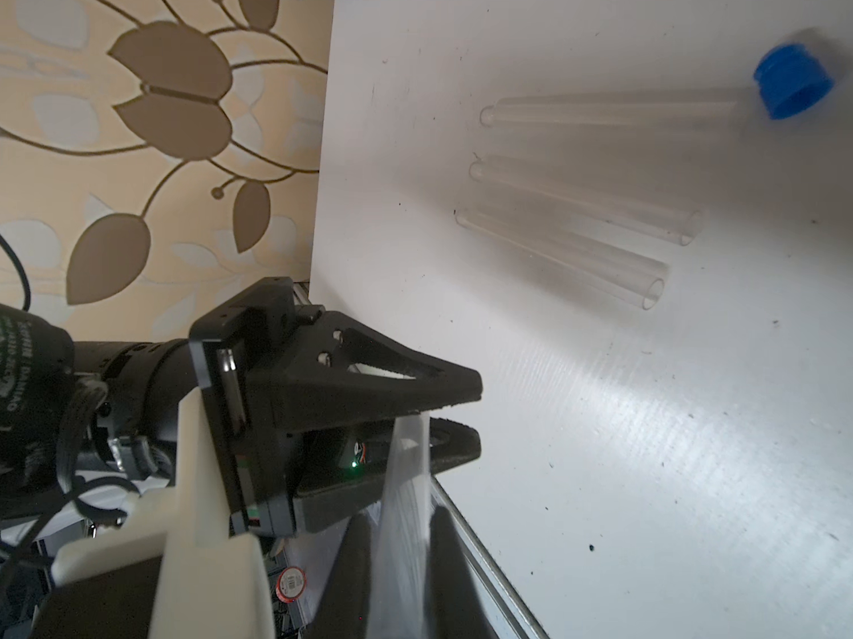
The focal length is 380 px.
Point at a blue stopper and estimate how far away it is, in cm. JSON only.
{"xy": [793, 78], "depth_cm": 13.0}
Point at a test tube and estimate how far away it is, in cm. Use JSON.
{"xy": [649, 214], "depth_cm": 18.1}
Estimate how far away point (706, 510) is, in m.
0.168
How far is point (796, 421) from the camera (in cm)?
14.2
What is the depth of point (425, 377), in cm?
16.3
